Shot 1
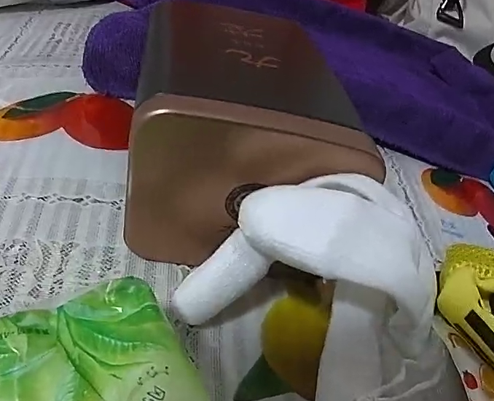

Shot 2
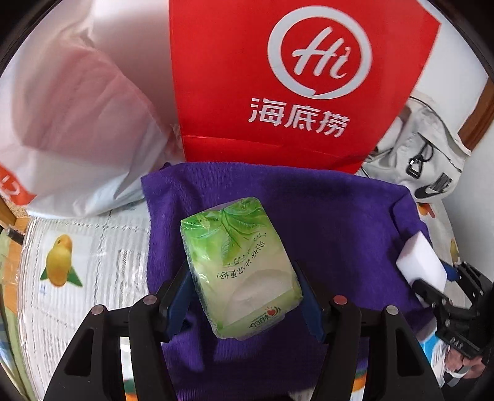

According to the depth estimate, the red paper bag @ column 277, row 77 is 116mm from the camera.
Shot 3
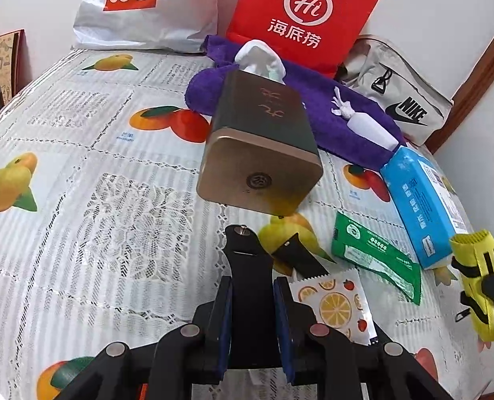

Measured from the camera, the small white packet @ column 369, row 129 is 341mm away.
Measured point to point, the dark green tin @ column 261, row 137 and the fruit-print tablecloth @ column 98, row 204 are 122mm apart.
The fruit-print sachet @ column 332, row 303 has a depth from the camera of 150mm.
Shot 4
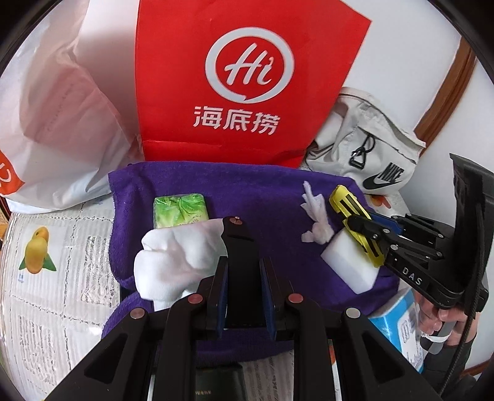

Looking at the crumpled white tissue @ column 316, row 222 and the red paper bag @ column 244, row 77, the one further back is the crumpled white tissue.
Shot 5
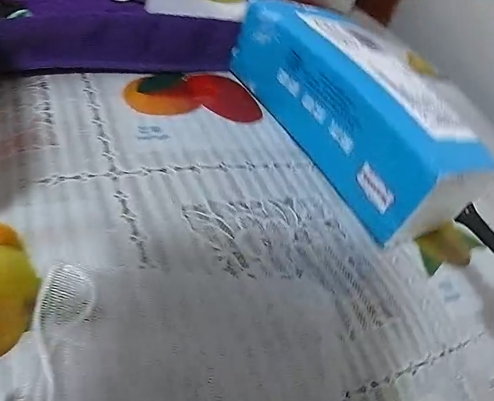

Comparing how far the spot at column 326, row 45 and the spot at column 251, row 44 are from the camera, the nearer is the spot at column 326, row 45.
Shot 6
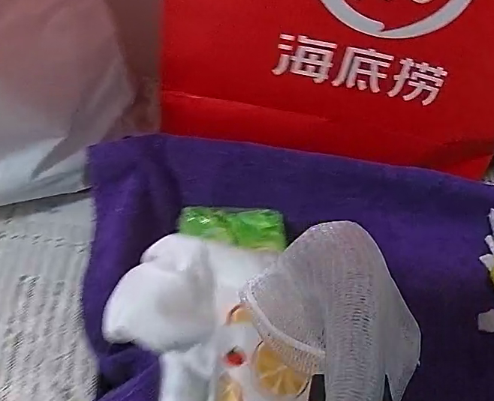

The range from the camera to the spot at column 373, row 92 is 255mm.
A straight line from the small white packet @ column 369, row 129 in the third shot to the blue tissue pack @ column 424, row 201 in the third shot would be 154mm long.
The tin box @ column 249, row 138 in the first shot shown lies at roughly 131mm from the camera.
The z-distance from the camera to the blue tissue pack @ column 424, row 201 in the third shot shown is 237mm.
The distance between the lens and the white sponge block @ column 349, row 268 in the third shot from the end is 200mm.
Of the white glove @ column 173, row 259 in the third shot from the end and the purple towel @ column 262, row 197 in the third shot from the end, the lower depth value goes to the white glove.
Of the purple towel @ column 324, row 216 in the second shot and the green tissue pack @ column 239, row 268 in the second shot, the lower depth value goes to the green tissue pack.
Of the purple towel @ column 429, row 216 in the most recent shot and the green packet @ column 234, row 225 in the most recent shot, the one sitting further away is the purple towel.
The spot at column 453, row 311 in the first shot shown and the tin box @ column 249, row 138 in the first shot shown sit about 90mm from each other.
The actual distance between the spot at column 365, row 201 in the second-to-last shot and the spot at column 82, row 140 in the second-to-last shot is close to 140mm.
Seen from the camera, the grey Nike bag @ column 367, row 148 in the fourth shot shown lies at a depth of 253mm.
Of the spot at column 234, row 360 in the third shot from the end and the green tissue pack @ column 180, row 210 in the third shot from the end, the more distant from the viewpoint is the green tissue pack @ column 180, row 210 in the third shot from the end.
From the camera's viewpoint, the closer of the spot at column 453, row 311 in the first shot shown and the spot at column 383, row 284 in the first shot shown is the spot at column 383, row 284 in the first shot shown.
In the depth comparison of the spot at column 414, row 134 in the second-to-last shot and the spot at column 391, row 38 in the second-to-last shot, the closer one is the spot at column 414, row 134 in the second-to-last shot.
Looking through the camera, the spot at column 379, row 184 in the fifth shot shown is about 196mm away.
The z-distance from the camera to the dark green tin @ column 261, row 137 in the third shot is 153mm.
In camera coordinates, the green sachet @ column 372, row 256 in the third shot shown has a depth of 202mm.
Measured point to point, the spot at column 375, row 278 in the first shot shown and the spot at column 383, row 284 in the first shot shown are 3mm apart.
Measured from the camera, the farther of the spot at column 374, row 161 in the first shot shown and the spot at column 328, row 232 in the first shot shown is the spot at column 374, row 161 in the first shot shown.
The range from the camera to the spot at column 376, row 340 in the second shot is 54mm.
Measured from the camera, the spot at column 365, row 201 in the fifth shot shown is 206mm away.
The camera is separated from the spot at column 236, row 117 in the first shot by 129mm.
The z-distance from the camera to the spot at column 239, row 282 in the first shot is 135mm.
